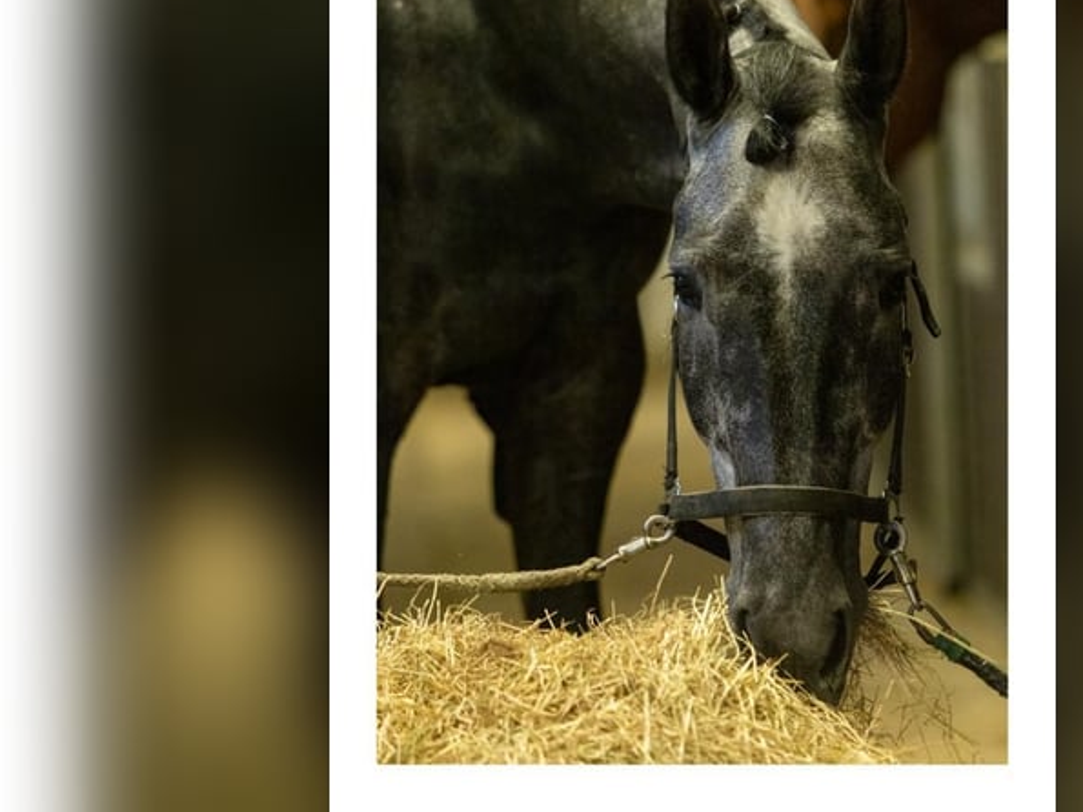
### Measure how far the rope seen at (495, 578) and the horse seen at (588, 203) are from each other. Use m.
0.39

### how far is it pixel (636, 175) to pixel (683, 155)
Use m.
0.05

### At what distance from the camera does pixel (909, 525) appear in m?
2.07

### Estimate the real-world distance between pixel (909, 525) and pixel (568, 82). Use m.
0.57

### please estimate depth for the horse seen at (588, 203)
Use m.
2.13

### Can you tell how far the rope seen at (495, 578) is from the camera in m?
2.10

